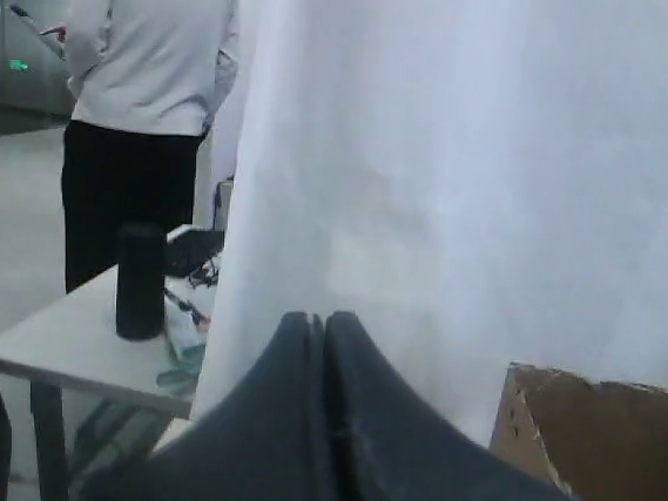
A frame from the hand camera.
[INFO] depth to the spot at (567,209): 59.3 centimetres
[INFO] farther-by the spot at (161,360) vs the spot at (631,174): 31.4 centimetres
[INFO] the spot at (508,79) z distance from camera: 56.0 centimetres
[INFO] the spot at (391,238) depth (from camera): 62.6 centimetres
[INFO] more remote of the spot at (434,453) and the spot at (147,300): the spot at (147,300)
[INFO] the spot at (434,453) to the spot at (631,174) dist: 58.8 centimetres
